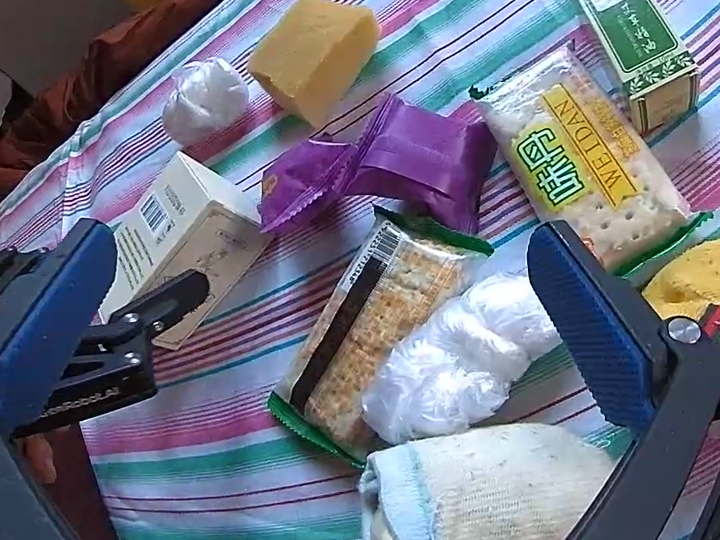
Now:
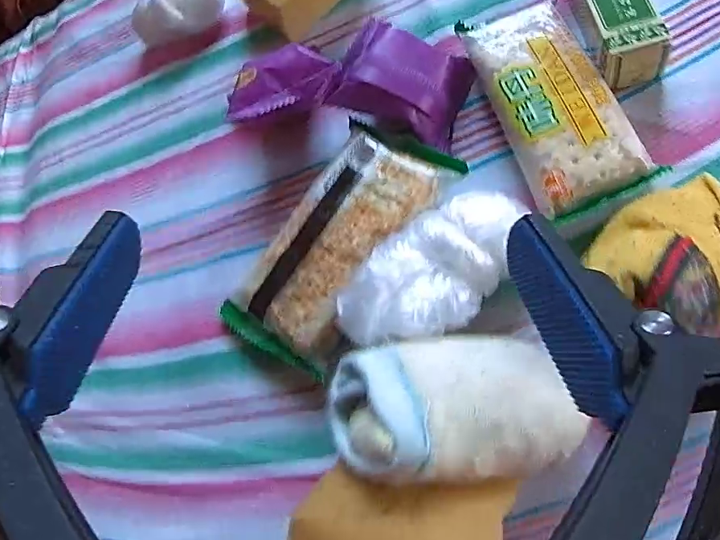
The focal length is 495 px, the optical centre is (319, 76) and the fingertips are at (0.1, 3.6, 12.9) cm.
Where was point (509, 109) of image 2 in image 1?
[530, 178]
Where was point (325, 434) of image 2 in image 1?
[360, 521]
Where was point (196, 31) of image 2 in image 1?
[224, 126]
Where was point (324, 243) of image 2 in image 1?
[354, 337]
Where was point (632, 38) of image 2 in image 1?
[654, 76]
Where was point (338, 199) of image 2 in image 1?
[366, 291]
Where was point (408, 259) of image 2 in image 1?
[428, 356]
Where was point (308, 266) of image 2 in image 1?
[341, 361]
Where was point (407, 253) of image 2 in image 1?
[427, 350]
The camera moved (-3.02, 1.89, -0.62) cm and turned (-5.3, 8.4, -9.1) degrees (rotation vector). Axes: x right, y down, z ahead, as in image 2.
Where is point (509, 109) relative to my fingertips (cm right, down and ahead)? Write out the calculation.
Match in image 1: (530, 178)
Lens distortion: noticeable, but triangulation still works here
With the camera's turn undone = (530, 178) rotated by (5.3, -8.4, 9.1) degrees = (433, 152)
Disparity in x = 433 - 509 = -76 px
Pixels from centre = 433 - 319 = 114 px
Depth = (focal length * move right - pixels from centre * move ahead) / disparity = (495 * (-3.02) - 114 * (-0.62)) / (-76) = (-1494.9 - (-70.68)) / (-76) = -1424.22 / (-76) = 18.7 cm
Right of the camera: about 7.6 cm
Down from the camera: about 1.3 cm
From the fingertips = (right, down, depth) - fingertips = (7.6, 1.3, 18.7) - (0.1, 3.6, 12.9) = (7.5, -2.3, 5.8) cm
Would closing now pinch that exact spot? no
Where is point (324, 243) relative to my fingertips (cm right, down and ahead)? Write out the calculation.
Match in image 1: (354, 337)
Lens distortion: noticeable, but triangulation still works here
With the camera's turn undone = (354, 337) rotated by (5.3, -8.4, 9.1) degrees = (245, 279)
Disparity in x = 245 - 324 = -79 px
Pixels from centre = 245 - 319 = -74 px
Depth = (focal length * move right - pixels from centre * move ahead) / disparity = (495 * (-3.02) - (-74) * (-0.62)) / (-79) = (-1494.9 - 45.88) / (-79) = -1540.78 / (-79) = 19.5 cm
Right of the camera: about 0.2 cm
Down from the camera: about 6.9 cm
From the fingertips = (right, down, depth) - fingertips = (0.2, 6.9, 19.5) - (0.1, 3.6, 12.9) = (0.1, 3.3, 6.6) cm
Would closing now pinch that exact spot? no
